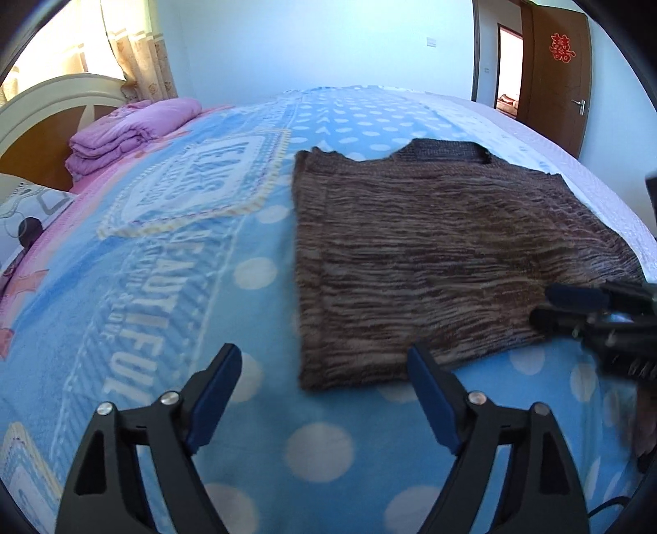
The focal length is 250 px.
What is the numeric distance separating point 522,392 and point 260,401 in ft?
0.473

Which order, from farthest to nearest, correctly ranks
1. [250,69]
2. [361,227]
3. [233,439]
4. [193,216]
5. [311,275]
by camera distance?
1. [250,69]
2. [193,216]
3. [361,227]
4. [311,275]
5. [233,439]

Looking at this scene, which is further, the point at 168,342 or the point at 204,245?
the point at 204,245

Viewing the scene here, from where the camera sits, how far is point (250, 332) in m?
0.138

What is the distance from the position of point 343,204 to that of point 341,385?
5.98 inches

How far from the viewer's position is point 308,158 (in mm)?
258

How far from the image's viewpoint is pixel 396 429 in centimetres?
9.8

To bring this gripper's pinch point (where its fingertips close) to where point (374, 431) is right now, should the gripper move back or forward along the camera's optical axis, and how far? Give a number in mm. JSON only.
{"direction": "back", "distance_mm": 32}

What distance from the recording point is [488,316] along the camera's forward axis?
13.0 centimetres

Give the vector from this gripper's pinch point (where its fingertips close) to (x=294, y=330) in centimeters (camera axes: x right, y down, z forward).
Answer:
(-1.4, -0.6, 0.7)

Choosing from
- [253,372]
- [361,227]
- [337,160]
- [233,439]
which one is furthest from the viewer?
[337,160]

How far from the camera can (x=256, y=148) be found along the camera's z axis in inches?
13.92

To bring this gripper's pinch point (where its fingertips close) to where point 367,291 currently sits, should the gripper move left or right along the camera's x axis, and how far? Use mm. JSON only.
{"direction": "right", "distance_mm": 29}

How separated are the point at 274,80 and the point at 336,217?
210.6 cm

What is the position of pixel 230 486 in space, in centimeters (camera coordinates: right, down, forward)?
(-4.2, 9.6, 8.1)

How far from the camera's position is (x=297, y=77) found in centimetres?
154.4

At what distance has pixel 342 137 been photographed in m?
0.366

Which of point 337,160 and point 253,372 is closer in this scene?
point 253,372

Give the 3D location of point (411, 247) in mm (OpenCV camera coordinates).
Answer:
(66, -23, 174)

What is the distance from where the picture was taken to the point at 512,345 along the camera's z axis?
11.5 centimetres

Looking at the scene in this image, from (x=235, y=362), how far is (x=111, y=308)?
0.483 ft

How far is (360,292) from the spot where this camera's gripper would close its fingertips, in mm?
41

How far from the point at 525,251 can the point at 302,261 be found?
0.186 m

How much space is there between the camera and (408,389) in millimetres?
110

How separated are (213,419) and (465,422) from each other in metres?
0.085

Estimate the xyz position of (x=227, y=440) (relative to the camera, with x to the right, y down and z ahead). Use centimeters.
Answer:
(-4.5, 7.8, 9.7)

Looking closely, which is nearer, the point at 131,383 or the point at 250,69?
the point at 131,383
